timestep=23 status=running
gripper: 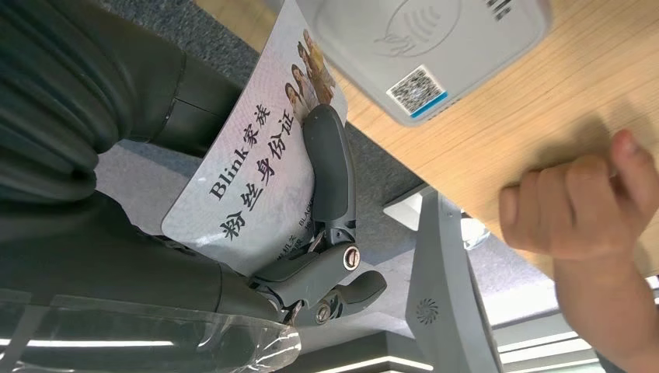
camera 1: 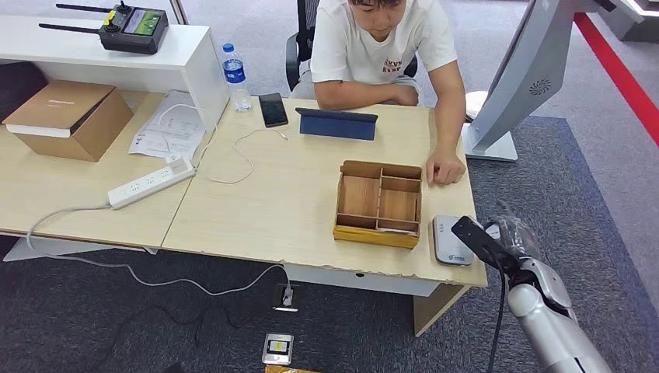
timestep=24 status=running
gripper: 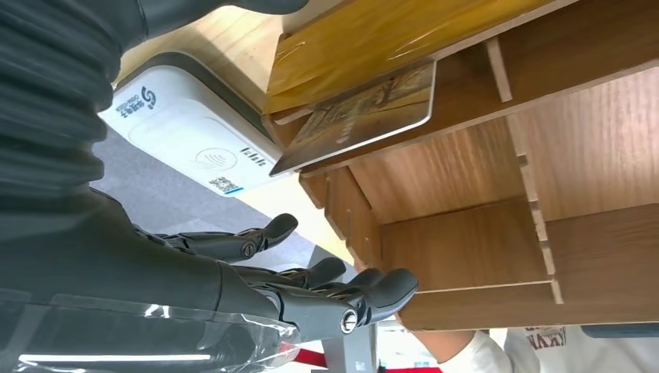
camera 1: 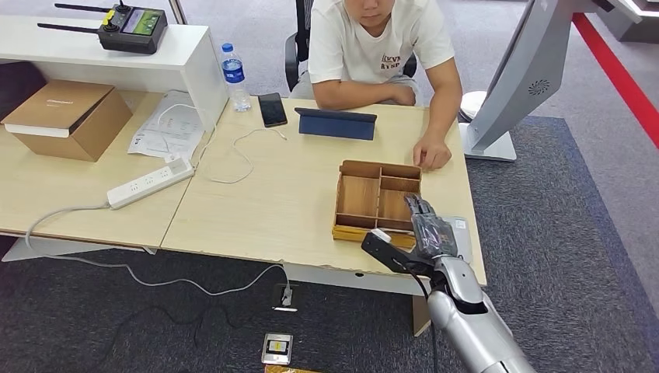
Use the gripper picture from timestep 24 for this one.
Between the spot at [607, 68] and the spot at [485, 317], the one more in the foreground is the spot at [607, 68].
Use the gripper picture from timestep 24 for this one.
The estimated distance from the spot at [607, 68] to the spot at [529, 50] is 30 millimetres.
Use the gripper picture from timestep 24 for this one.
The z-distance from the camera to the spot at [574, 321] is 186 millimetres.
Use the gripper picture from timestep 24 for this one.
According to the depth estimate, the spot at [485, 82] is 143 millimetres from the camera.
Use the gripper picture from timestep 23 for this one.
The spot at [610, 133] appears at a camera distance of 247 millimetres.
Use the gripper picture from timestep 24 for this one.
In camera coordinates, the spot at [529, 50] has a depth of 137 millimetres.
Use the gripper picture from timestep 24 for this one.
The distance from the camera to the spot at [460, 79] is 152 millimetres.
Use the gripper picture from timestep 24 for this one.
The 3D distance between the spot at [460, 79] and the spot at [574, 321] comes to 151 millimetres.
